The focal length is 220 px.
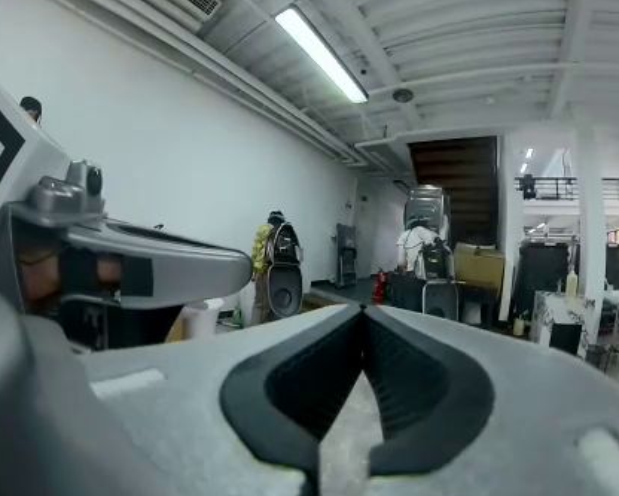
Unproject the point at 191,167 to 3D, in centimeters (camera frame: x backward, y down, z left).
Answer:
(-215.5, -75.1, 122.8)

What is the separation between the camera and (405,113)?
2233 mm

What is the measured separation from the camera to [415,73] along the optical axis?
1.666 meters

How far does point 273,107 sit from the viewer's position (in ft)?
7.637

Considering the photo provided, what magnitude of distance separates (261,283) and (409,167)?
3.386 metres

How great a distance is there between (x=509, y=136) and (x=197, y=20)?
11.901 ft

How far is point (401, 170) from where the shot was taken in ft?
13.460

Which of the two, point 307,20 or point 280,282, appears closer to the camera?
point 307,20

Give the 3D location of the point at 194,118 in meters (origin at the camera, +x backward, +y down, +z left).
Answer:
(-2.031, -1.239, 1.248)

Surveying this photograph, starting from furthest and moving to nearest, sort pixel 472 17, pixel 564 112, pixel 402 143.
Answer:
1. pixel 402 143
2. pixel 564 112
3. pixel 472 17

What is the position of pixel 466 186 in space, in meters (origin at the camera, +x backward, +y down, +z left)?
(-2.981, -0.915, -2.532)

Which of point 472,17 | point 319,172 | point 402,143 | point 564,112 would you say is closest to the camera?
point 472,17

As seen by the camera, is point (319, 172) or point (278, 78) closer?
point (278, 78)

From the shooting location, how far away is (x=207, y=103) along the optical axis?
2077 mm

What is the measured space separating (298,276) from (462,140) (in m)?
2.860

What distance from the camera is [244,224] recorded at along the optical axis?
8.971 feet

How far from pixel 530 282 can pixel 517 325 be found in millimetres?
517

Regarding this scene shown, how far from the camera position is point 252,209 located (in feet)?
9.105

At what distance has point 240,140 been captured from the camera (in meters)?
2.469

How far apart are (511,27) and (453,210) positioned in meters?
3.080

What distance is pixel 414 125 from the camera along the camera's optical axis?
2432 millimetres

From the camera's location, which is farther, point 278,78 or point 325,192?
point 325,192

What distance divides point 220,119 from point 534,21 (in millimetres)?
3136
